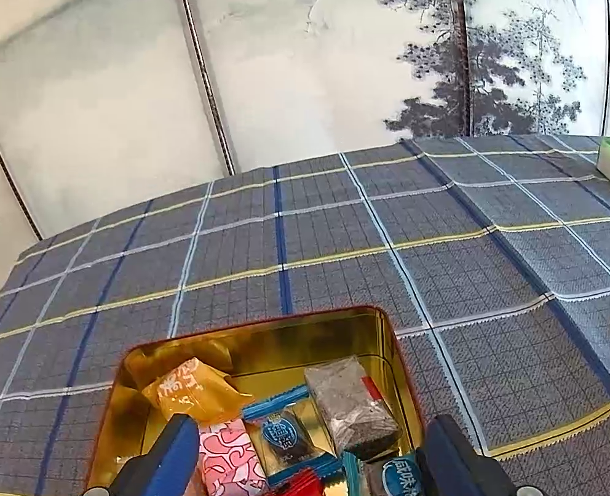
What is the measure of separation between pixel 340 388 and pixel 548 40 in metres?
0.89

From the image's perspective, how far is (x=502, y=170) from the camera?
1.572 ft

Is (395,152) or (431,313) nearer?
(431,313)

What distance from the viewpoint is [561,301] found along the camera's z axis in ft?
0.83

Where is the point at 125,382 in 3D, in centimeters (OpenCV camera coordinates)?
(-11.9, 8.3, 21.6)

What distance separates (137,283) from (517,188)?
0.47 metres

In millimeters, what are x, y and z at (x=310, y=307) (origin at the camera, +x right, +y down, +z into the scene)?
(4, 48, 307)

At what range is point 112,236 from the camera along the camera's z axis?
51.6cm

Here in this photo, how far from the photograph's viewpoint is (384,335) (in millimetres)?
218

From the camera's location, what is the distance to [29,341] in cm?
34.5

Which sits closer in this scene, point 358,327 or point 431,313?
point 358,327

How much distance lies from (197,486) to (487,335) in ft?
0.72

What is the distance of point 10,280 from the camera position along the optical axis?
50.1 cm

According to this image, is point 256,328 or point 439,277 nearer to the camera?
point 256,328

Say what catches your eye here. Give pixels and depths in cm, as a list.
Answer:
- orange packet (190,392): 21.0 cm
- red toffee tin (393,344): 20.1 cm
- painted folding screen (253,26): 60.4 cm

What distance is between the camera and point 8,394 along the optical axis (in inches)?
11.03

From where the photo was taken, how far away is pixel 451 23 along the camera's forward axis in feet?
2.00

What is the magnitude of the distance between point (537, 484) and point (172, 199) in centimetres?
58.5
